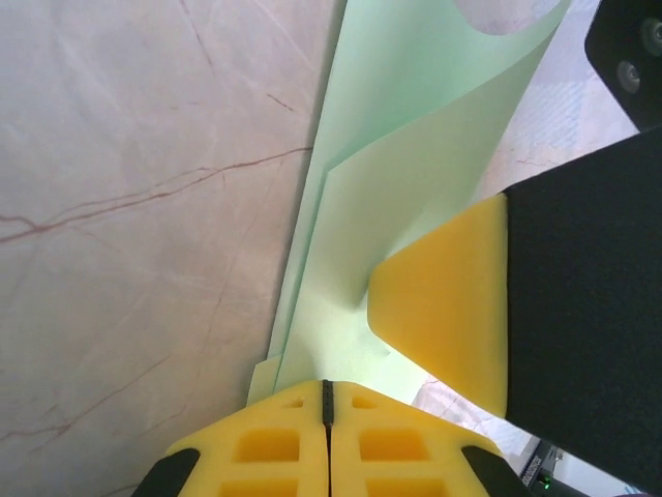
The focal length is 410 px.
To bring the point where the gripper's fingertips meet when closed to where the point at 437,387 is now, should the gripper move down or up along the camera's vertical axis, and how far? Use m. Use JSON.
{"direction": "down", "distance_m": 0.020}

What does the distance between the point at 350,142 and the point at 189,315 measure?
5.0cm

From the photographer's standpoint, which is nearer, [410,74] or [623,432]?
[623,432]

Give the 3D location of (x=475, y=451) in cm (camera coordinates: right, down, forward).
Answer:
(2.3, 3.0, 6.1)

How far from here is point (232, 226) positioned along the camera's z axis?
0.239 feet

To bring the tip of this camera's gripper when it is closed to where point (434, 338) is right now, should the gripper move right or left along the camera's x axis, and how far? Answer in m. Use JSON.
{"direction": "right", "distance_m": 0.019}

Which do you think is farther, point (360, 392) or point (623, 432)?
point (360, 392)

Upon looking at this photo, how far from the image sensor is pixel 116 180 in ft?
0.186

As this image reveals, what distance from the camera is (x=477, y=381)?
0.220ft

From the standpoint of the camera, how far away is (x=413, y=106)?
0.105 meters

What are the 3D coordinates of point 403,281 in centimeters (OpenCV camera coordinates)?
(1.6, 0.6, 8.5)

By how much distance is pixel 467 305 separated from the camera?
68 millimetres

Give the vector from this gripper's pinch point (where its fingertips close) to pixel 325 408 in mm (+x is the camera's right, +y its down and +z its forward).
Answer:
(-1, -6, -18)

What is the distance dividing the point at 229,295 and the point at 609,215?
6.3 cm

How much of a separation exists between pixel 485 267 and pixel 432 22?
74 millimetres

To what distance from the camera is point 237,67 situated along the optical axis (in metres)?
0.067

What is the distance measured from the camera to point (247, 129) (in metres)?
0.071

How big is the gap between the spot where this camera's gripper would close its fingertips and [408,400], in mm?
58

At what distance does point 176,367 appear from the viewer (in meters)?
0.070

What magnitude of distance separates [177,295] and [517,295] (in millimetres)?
55

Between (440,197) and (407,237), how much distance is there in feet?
0.062

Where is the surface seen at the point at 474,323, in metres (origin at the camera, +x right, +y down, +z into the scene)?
(0.025, 0.012, 0.067)

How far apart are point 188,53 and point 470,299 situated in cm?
5.9

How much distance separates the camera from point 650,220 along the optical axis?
56 mm

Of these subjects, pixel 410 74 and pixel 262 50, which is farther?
pixel 410 74
